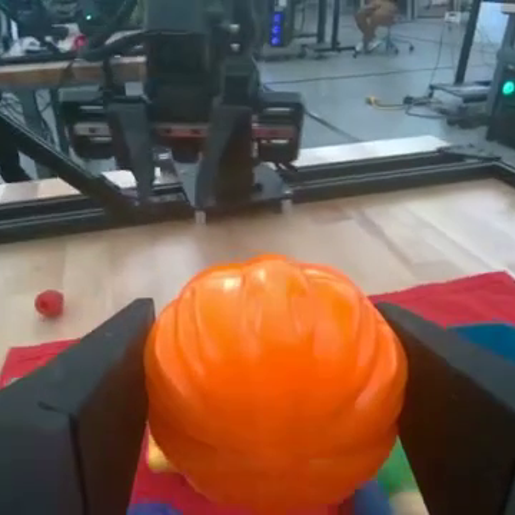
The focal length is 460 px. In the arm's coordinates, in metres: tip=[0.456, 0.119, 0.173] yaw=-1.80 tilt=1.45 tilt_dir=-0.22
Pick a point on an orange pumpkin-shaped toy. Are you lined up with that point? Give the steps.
Orange pumpkin-shaped toy: pixel (276, 371)
Going straight down, the gripper lands at: (261, 333)
Offset right in the image ≈ 0.000 m
Offset up in the image ≈ -0.028 m
Image right, in the arm's axes = (cos(yaw), sin(yaw)) = (cos(-1.80), sin(-1.80)) = (-0.227, -0.974)
Image up, in the arm's axes = (-sin(yaw), cos(yaw)) = (0.974, -0.227)
Move = offset right × image right + offset up × image up = 0.000 × (-0.227, -0.974) + (-0.028) × (0.974, -0.227) = (-0.027, 0.006) m
Target = tip + move = (0.456, 0.119) + (-0.027, 0.006) = (0.429, 0.125) m
Distance to move = √((-0.027)² + 0.006²) = 0.028 m
Lined up (within 0.02 m)? 0.028 ≥ 0.02, so no
